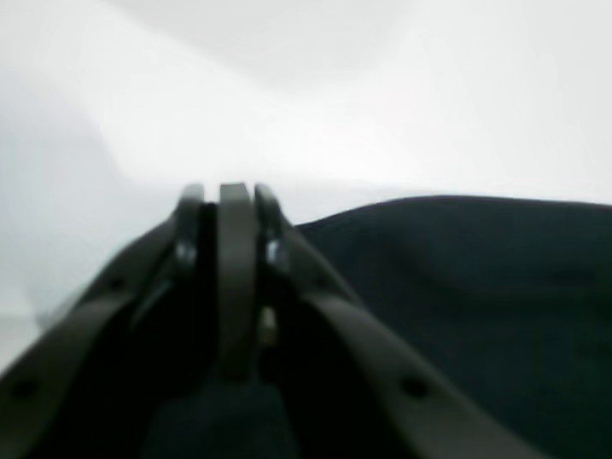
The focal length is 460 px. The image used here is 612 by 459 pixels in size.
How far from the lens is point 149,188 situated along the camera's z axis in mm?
167

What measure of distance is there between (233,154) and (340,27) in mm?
66

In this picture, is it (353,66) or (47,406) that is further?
(353,66)

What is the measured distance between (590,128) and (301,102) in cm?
10.9

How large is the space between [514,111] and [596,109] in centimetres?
3.1

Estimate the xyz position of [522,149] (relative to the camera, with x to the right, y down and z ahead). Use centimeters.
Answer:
(7.9, -3.0, 19.1)

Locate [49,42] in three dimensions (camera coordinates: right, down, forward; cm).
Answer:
(-10.1, -7.4, 16.6)

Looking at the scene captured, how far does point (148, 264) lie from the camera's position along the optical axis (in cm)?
8.6

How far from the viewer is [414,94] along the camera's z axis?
187 millimetres

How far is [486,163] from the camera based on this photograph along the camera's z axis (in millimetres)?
188

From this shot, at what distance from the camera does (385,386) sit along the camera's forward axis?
0.066 meters

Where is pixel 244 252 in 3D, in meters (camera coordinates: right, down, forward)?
(-0.013, 0.005, 0.097)

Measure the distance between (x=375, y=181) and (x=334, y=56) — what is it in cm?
5.1

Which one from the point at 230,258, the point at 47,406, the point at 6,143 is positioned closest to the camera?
the point at 47,406

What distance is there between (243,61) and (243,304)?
0.116 metres

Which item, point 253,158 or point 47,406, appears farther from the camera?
point 253,158

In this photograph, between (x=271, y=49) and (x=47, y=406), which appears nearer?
(x=47, y=406)

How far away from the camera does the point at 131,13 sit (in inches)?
6.78

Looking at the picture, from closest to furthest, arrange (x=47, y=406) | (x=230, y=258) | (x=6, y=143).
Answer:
(x=47, y=406) → (x=230, y=258) → (x=6, y=143)

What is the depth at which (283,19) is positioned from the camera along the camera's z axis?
18.1cm

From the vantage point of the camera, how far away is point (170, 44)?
173 mm

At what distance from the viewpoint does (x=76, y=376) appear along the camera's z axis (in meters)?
0.060

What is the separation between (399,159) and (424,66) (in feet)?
0.125
